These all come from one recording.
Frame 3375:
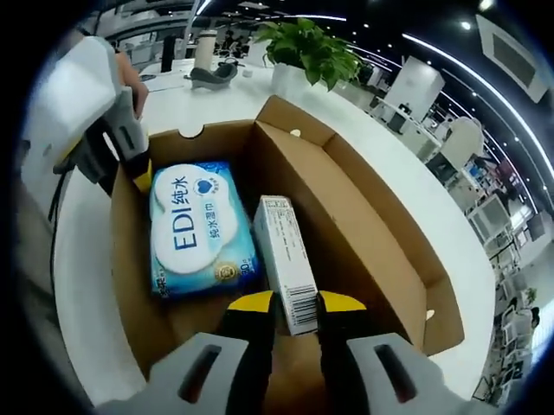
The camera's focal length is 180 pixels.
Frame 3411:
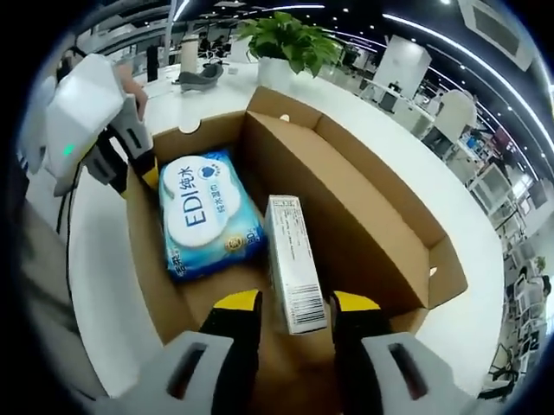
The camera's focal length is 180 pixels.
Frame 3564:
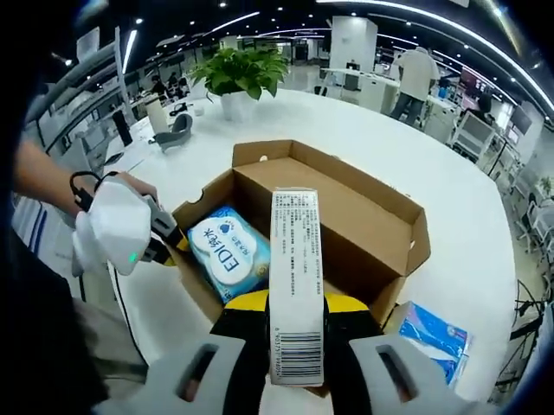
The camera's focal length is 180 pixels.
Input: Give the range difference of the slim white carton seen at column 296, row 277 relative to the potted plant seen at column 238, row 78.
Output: About -39.2 cm.
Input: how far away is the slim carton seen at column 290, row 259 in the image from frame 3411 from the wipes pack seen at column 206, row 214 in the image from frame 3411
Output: ~8.0 cm
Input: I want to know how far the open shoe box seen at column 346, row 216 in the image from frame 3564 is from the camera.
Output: 23.7 cm.
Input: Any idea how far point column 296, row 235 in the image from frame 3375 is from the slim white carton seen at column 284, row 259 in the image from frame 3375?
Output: Roughly 2.3 cm.
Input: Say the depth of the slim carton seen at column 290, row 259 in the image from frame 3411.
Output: Roughly 13.0 cm.
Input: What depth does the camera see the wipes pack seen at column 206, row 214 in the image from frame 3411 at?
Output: The depth is 14.3 cm.
